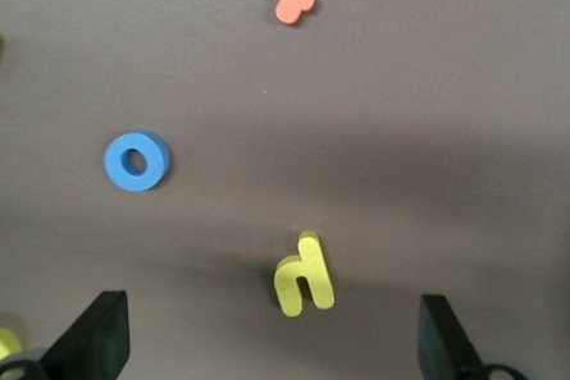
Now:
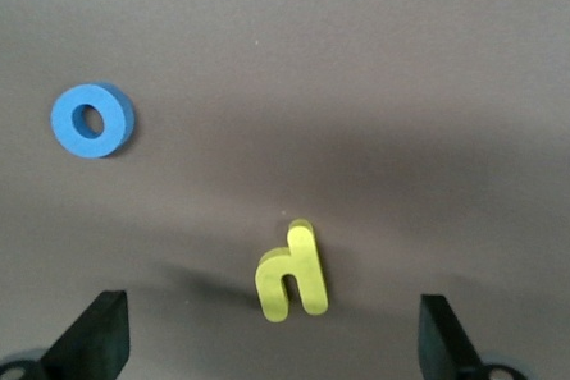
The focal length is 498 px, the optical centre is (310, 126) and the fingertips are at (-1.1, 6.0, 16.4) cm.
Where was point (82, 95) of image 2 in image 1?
[128, 141]
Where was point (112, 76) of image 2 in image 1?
[150, 124]
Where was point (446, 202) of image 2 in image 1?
[429, 204]
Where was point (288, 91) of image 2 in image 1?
[292, 128]
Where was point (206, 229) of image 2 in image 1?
[232, 241]
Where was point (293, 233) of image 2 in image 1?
[303, 243]
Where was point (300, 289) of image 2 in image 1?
[311, 288]
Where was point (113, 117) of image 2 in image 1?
[153, 157]
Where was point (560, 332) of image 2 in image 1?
[528, 304]
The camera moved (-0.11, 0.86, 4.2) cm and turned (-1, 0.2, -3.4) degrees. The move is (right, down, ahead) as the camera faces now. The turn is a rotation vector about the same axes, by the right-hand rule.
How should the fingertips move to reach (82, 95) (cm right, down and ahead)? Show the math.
Same point in image 1: (128, 141)
Lens distortion: small
With the camera's turn undone = (128, 141) rotated by (1, -0.2, 3.4) degrees = (126, 121)
Parallax in x = 126 − 82 = 44 px
Pixels from centre = 126 − 310 = -184 px
Depth = (focal length × move right − pixels from centre × move ahead) / parallax = (498 × (-0.11) − (-184) × 4.2) / 44 = (-54.78 − (-772.8)) / 44 = 718.02 / 44 = 16.3 cm
Right of the camera = (x − centre x) × depth / focal length = (82 − 310) × 16.3 / 498 = -7.5 cm
Down from the camera = (y − centre y) × depth / focal length = (95 − 126) × 16.3 / 498 = -1.0 cm
Offset = (right, down, depth) − fingertips = (-7.5, -1.0, 16.3) − (-1.1, 6.0, 16.4) = (-6.4, -7.0, -0.1) cm
If I closed now, would that point be between the fingertips? no
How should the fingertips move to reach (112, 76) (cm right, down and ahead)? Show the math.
Same point in image 1: (150, 124)
Lens distortion: small
With the camera's turn undone = (150, 124) rotated by (1, -0.2, 3.4) degrees = (149, 106)
Parallax in x = 149 − 112 = 37 px
Pixels from centre = 149 − 310 = -161 px
Depth = (focal length × move right − pixels from centre × move ahead) / parallax = (498 × (-0.11) − (-161) × 4.2) / 37 = (-54.78 − (-676.2)) / 37 = 621.42 / 37 = 16.8 cm
Right of the camera = (x − centre x) × depth / focal length = (112 − 310) × 16.8 / 498 = -6.7 cm
Down from the camera = (y − centre y) × depth / focal length = (76 − 126) × 16.8 / 498 = -1.7 cm
Offset = (right, down, depth) − fingertips = (-6.7, -1.7, 16.8) − (-1.1, 6.0, 16.4) = (-5.6, -7.7, 0.4) cm
If I closed now, would that point be between the fingertips? no
